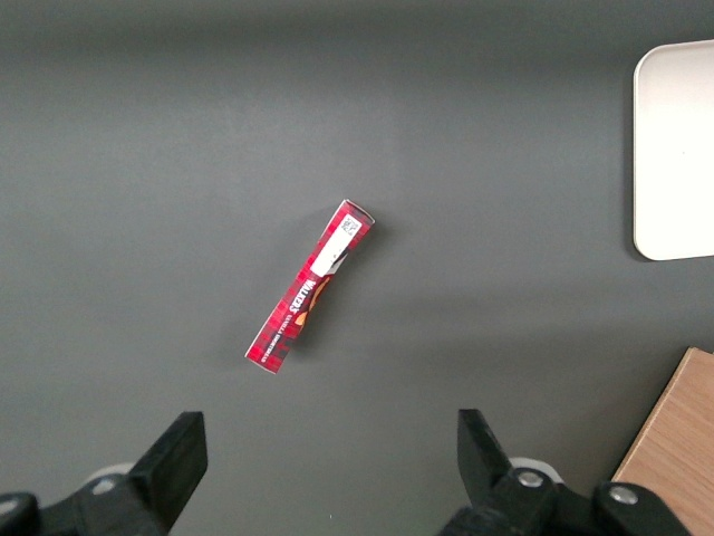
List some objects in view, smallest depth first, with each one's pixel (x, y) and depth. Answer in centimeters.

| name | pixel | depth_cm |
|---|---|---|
| red snack box | [348, 226] | 48.1 |
| white plastic tray | [674, 84] | 52.6 |

